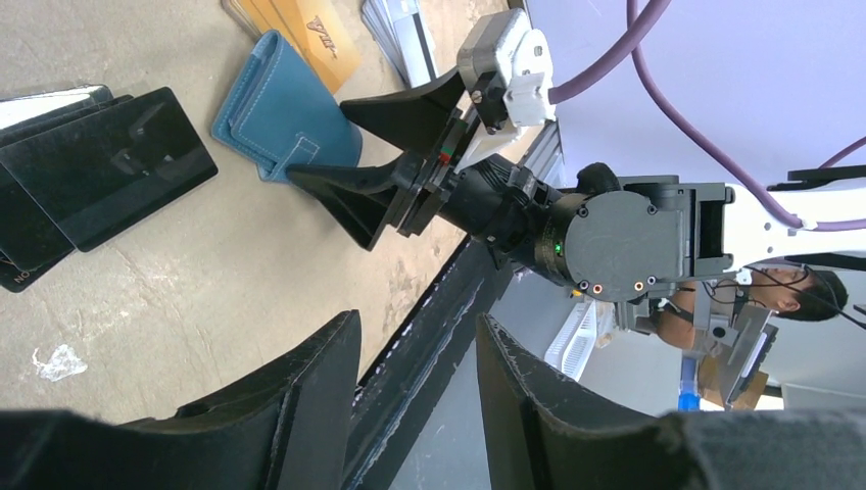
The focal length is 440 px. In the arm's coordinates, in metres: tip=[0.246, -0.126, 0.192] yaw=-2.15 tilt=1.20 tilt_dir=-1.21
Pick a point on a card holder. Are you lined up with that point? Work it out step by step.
Card holder: at (281, 123)
Spot straight below the gripper: (150, 291)
Error right in the picture: about 0.067 m
Error up in the picture: about 0.108 m
Picture right, in the arm's axes = (cos(yaw), sin(yaw)) = (cos(-2.15), sin(-2.15)) = (-0.547, -0.837)
Picture up, in the arm's axes = (-sin(yaw), cos(yaw)) = (0.837, -0.547)
Move = error right * picture right + error up * picture up = 0.067 * (-0.547, -0.837) + 0.108 * (0.837, -0.547) = (0.054, -0.115) m
Goal = tip + move = (0.246, -0.126) + (0.054, -0.115) = (0.300, -0.241) m
Length of the move = sqrt(0.054^2 + (-0.115)^2) = 0.127 m
Lined up (within 0.02 m)? 0.127 >= 0.02, so no
